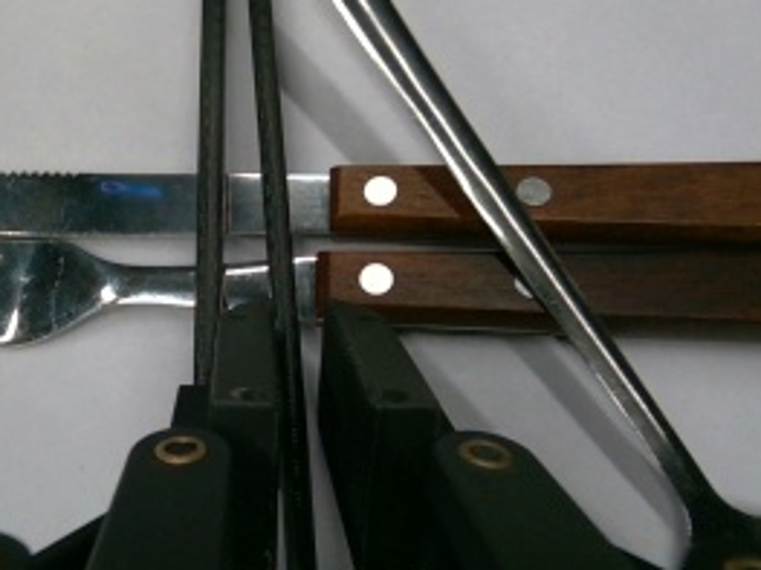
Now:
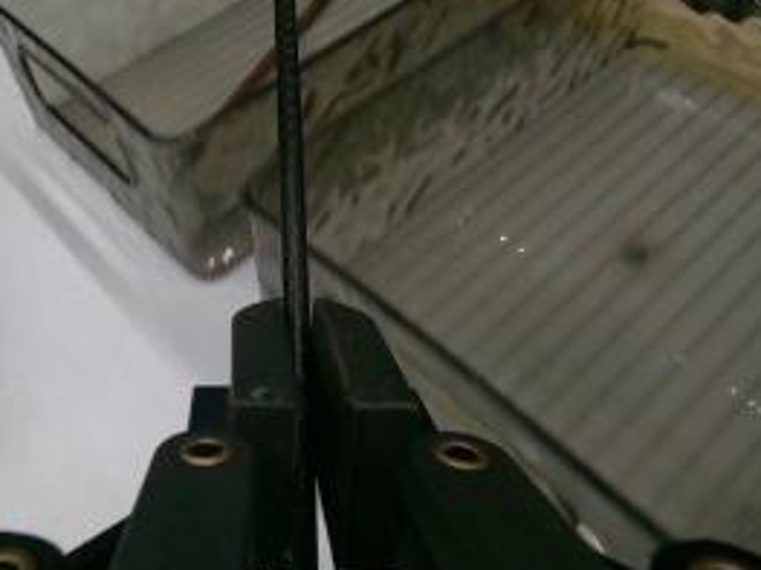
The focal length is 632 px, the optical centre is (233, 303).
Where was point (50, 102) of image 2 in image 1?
out of view
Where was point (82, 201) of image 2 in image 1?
out of view
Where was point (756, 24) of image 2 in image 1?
out of view
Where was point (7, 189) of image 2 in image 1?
out of view
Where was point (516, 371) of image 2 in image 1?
out of view
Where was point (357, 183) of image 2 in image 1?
out of view
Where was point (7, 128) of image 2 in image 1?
out of view
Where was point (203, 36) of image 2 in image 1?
out of view
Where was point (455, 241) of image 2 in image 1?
out of view
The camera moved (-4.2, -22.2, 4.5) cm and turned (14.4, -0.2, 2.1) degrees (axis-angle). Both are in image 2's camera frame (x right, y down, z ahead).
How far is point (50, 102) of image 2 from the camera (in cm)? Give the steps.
In image 1: out of view, so can't triangulate
Depth: about 28.5 cm
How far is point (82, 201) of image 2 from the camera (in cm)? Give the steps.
In image 1: out of view, so can't triangulate
Depth: about 29.5 cm
